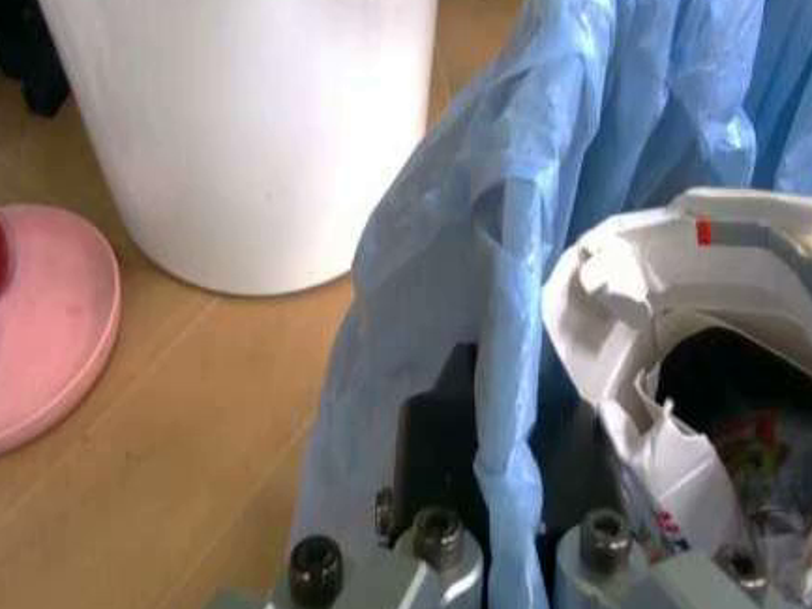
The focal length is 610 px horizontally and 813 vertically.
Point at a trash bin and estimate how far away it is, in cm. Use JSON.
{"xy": [246, 66], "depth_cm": 44.8}
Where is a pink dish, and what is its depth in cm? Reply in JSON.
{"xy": [47, 334], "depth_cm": 55.7}
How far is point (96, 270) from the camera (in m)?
0.581
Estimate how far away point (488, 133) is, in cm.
10.4
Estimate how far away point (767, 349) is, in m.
0.146
